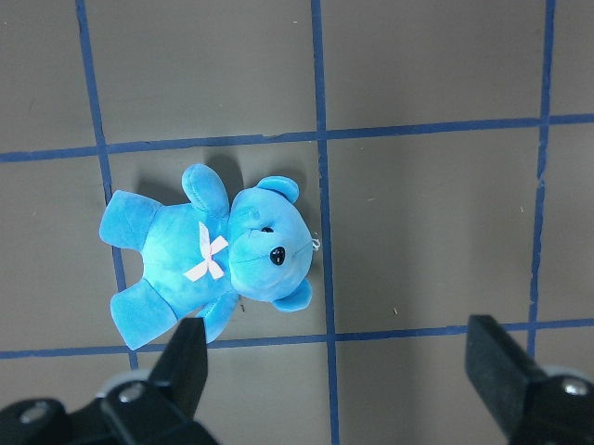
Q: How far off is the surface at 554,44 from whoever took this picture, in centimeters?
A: 44.9 centimeters
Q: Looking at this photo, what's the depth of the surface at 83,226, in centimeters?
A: 47.5 centimeters
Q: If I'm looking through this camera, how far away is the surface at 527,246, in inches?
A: 18.9 inches
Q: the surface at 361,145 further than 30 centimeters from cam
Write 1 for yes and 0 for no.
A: 1
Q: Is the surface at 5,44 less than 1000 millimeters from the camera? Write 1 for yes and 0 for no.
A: 1
